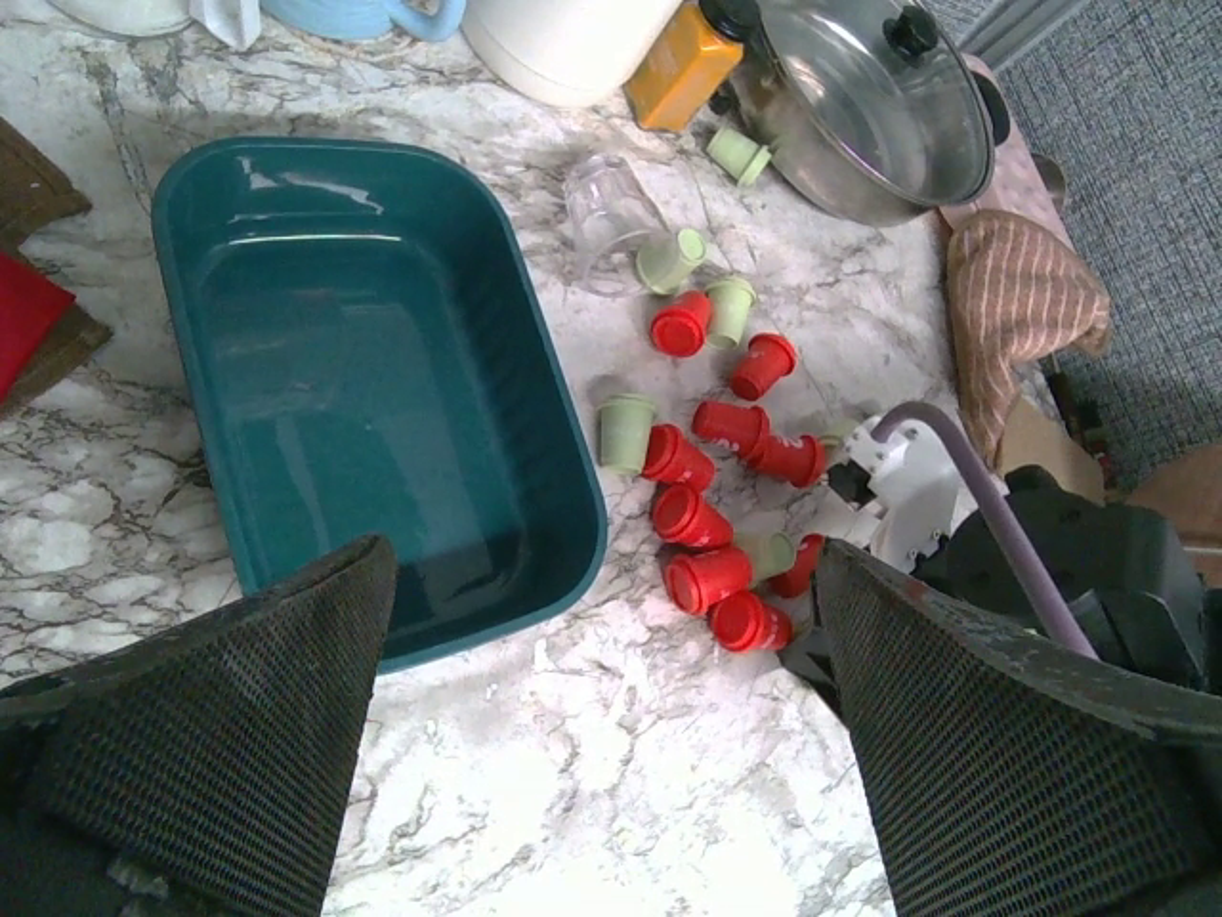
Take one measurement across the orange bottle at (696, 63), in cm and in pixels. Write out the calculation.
Actual size ~ 5.1 cm
Endpoints: (661, 36), (720, 81)
Size in pixels = sqrt((720 - 661)**2 + (81 - 36)**2) = 74 px
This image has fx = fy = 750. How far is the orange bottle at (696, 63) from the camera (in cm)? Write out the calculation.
Depth = focal length * actual size / size in pixels = 750 * 5.1 / 74 = 51.7 cm
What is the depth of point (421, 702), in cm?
35.4
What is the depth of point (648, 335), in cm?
50.0
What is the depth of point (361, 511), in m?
0.366
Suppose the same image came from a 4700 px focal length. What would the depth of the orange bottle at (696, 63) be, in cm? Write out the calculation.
Depth = focal length * actual size / size in pixels = 4700 * 5.1 / 74 = 323.9 cm
